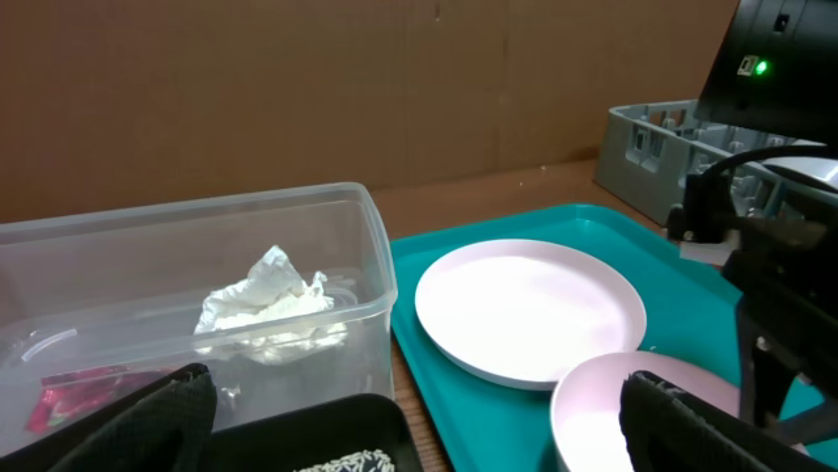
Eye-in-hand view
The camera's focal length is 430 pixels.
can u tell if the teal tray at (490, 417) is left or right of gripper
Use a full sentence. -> To line up with the teal tray, the gripper must shift right.
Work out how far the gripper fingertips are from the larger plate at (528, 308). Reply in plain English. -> Straight-line range from the fingertips to the larger plate at (528, 308): 28.9 cm.
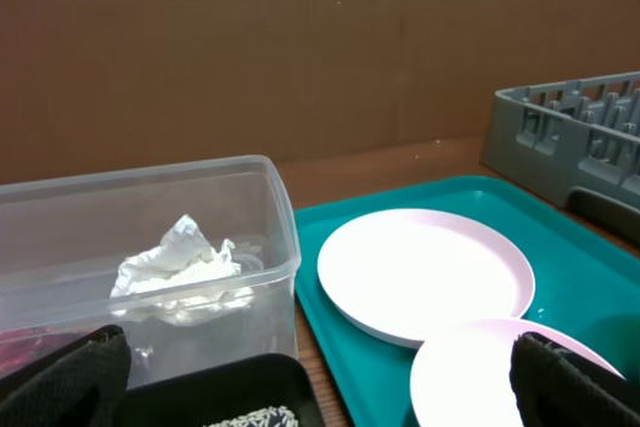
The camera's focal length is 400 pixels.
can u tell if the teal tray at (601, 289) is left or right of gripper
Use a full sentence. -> To line up with the teal tray, the gripper must shift right.
